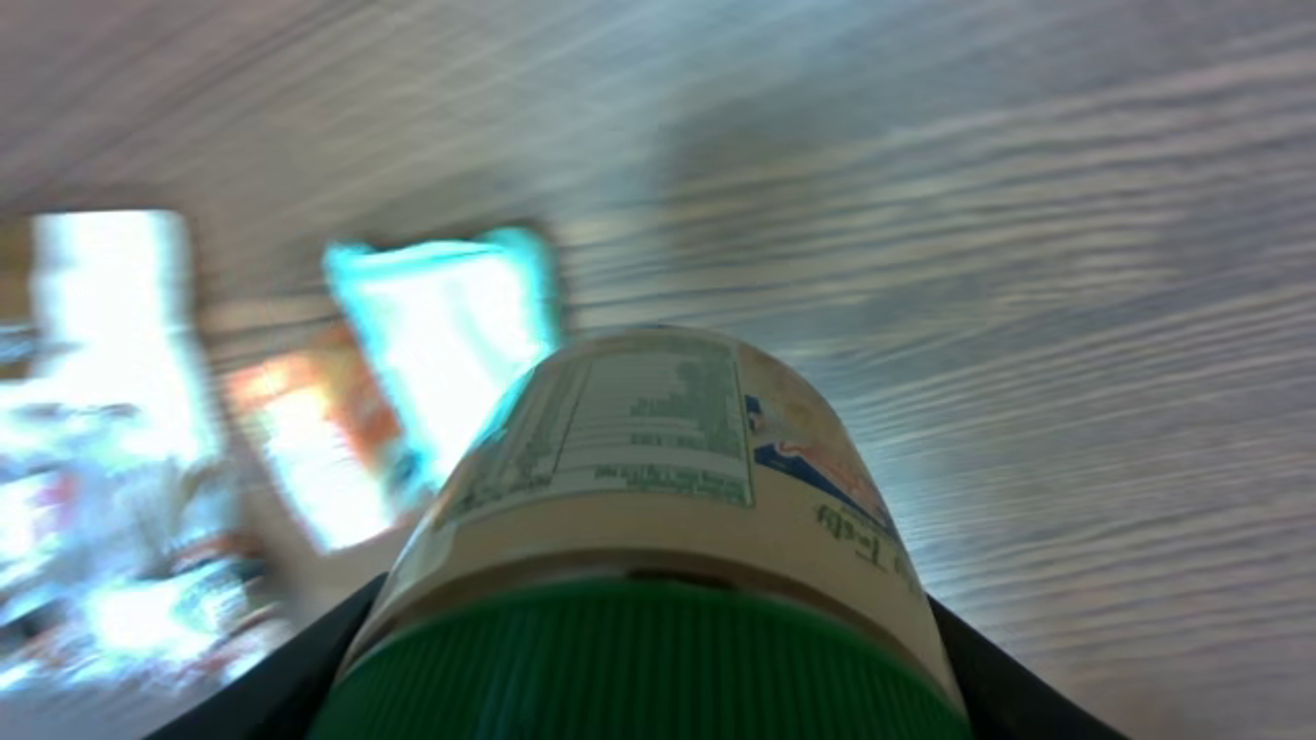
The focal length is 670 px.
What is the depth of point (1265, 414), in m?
0.236
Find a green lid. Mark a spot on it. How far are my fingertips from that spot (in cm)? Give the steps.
Where the fingertips would meet: at (651, 612), depth ≈ 9.5 cm
Green lid: at (591, 658), depth ≈ 5.5 cm
Forward = object depth − fingertip depth = 5.5 − 9.5 = -4.0 cm
Right of the fingertips ≈ -0.5 cm
Down from the fingertips ≈ -1.1 cm
Distance = √(forward² + right² + down²) = √((-4.0)² + (-0.5)² + (-1.1)²) = 4.2 cm
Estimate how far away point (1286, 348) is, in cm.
22.7
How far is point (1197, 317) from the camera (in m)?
0.227
